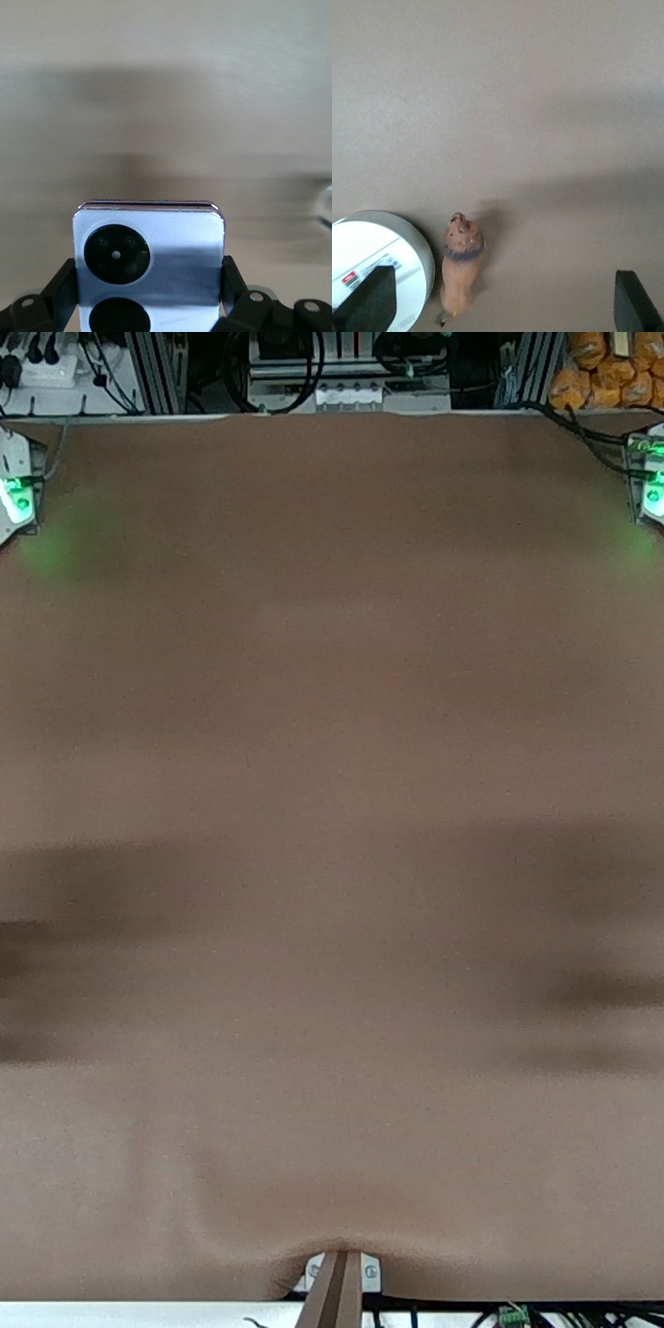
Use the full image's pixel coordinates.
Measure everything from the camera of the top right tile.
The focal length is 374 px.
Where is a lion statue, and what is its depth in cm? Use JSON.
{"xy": [461, 272], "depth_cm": 30.0}
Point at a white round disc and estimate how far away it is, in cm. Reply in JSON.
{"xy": [334, 260], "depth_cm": 32.0}
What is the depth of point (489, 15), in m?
0.343
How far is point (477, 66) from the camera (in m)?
0.346
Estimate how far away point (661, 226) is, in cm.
36.6
